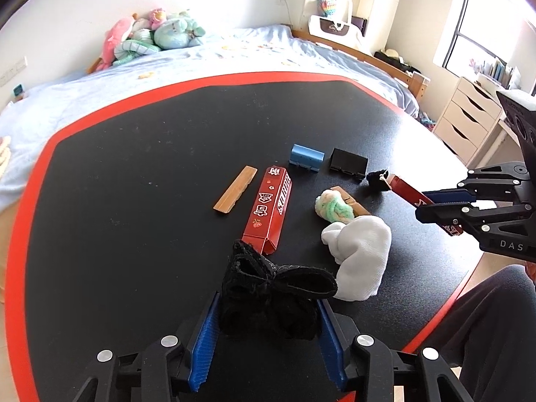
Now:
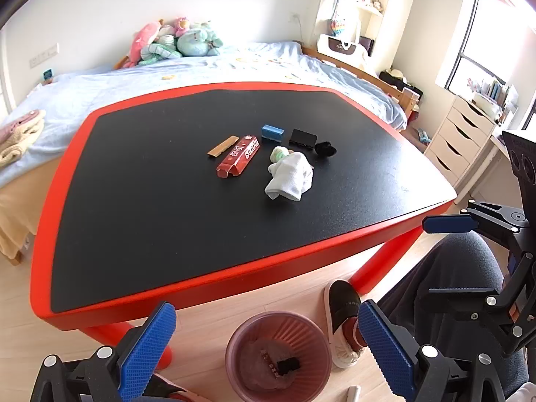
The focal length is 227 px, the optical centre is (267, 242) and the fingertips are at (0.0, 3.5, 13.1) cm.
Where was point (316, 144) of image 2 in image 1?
[369, 172]
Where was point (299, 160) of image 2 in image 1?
[385, 243]
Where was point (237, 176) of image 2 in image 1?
[271, 254]
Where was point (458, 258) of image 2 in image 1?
[516, 310]
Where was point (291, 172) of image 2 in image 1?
[377, 268]
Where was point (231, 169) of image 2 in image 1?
[264, 247]
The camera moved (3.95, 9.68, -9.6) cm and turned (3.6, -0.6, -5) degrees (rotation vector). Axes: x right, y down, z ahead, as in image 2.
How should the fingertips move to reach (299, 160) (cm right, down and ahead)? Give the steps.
Same point in image 1: (385, 243)
Lens distortion: large, but it has little effect on this depth
Without the rotation = (385, 243) rotated by (-3.6, 0.6, 5) degrees = (387, 268)
Parallax in y = 268 − 160 = 108 px
Pixels from centre = 268 − 242 = 26 px
Depth = (focal length × move down − pixels from centre × move ahead) ÷ parallax = (227 × 9.68 − 26 × (-9.6)) ÷ 108 = (2197.36 − (-249.6)) ÷ 108 = 2446.96 ÷ 108 = 22.7 cm
Right of the camera ≈ 3.4 cm
Down from the camera ≈ -8.6 cm
Offset = (right, down, depth) − fingertips = (3.4, -8.6, 22.7) − (0.0, 3.5, 13.1) = (3.4, -12.1, 9.6) cm
Would the fingertips close on that exact spot? no
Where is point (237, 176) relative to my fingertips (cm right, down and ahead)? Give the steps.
Same point in image 1: (271, 254)
Lens distortion: small
Without the rotation = (271, 254) rotated by (-3.6, 0.6, 5) degrees = (272, 269)
Parallax in y = 269 − 176 = 93 px
Pixels from centre = 269 − 242 = 27 px
Depth = (focal length × move down − pixels from centre × move ahead) ÷ parallax = (227 × 9.68 − 27 × (-9.6)) ÷ 93 = (2197.36 − (-259.2)) ÷ 93 = 2456.56 ÷ 93 = 26.4 cm
Right of the camera ≈ -3.6 cm
Down from the camera ≈ -7.9 cm
Offset = (right, down, depth) − fingertips = (-3.6, -7.9, 26.4) − (0.0, 3.5, 13.1) = (-3.6, -11.4, 13.3) cm
Would the fingertips close on that exact spot? no
